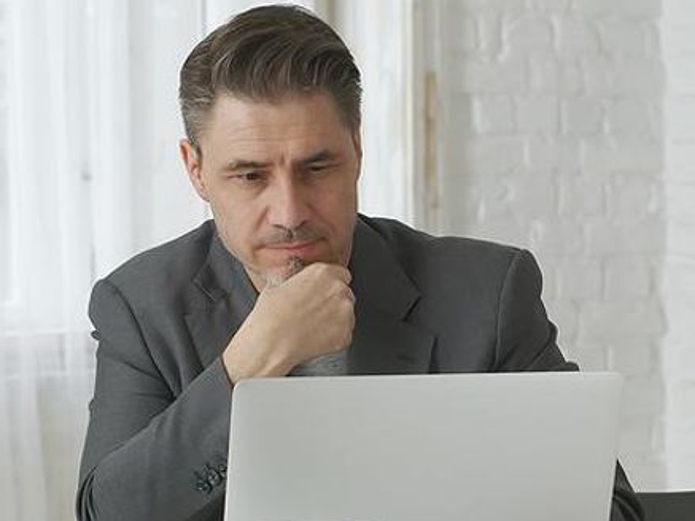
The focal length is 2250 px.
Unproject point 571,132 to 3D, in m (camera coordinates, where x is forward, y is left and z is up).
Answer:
(4.69, -0.47, 0.27)

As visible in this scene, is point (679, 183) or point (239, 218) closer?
point (239, 218)

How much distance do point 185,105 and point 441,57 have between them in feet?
6.94

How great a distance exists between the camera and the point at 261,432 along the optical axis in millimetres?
1739

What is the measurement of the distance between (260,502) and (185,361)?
0.64 metres

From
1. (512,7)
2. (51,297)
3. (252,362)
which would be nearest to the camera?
(252,362)

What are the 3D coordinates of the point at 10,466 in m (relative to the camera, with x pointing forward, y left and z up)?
(3.68, 0.55, -0.34)

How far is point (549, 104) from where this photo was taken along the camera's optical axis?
184 inches

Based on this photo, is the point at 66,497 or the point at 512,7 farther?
the point at 512,7

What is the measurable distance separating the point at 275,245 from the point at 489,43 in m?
2.35

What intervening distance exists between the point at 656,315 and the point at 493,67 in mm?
678

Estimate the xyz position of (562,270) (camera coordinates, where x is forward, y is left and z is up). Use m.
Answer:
(4.67, -0.45, -0.02)

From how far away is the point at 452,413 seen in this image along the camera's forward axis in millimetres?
1799

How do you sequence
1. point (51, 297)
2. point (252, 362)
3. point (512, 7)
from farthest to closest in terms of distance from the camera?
point (512, 7) → point (51, 297) → point (252, 362)

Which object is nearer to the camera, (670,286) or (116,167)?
(116,167)

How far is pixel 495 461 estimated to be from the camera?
1.81 meters

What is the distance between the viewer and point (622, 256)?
477cm

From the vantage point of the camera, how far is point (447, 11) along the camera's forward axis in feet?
14.7

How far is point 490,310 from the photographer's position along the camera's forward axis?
7.85 ft

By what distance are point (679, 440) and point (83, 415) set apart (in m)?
1.53

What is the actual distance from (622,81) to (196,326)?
99.7 inches

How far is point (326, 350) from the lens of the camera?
2121mm

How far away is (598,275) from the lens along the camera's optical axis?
15.5 feet
